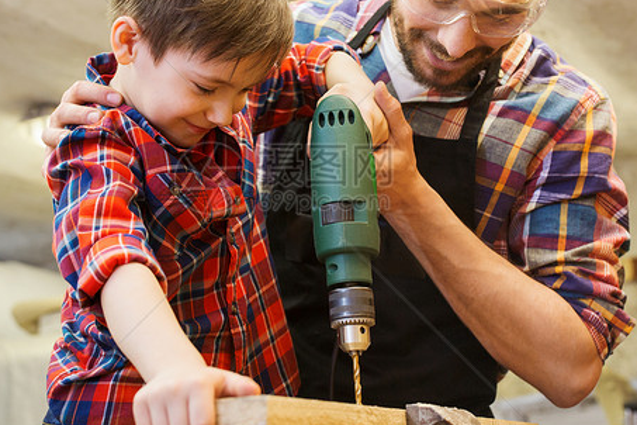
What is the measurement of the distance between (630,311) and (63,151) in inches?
197

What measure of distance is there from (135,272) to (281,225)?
2.30ft

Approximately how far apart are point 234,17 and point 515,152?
613 millimetres

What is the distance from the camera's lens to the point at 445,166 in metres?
1.77

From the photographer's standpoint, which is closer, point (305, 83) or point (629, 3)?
point (305, 83)

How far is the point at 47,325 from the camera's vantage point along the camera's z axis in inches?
216

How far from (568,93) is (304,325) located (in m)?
0.61

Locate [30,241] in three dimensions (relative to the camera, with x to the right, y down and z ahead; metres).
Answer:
(-2.00, 0.20, 6.85)

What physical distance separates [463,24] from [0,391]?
4338 mm

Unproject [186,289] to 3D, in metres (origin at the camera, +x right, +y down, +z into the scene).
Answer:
(-0.19, 0.11, 1.42)

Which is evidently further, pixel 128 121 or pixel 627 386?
pixel 627 386

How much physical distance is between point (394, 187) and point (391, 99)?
0.14 metres

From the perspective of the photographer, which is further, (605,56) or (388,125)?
(605,56)

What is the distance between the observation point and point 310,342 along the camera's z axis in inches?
69.1

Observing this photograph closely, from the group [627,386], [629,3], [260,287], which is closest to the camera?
[260,287]

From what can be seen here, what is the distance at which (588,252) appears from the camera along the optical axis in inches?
65.1

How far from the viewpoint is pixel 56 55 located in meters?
4.04

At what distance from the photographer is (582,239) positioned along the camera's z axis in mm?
1664

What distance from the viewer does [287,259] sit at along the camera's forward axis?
1.79 meters

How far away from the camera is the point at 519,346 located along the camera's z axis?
62.1 inches

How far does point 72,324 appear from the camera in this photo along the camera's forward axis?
135 cm

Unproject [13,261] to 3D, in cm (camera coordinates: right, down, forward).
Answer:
(-226, 36, 733)

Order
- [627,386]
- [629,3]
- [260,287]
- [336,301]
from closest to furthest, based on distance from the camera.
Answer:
1. [336,301]
2. [260,287]
3. [629,3]
4. [627,386]
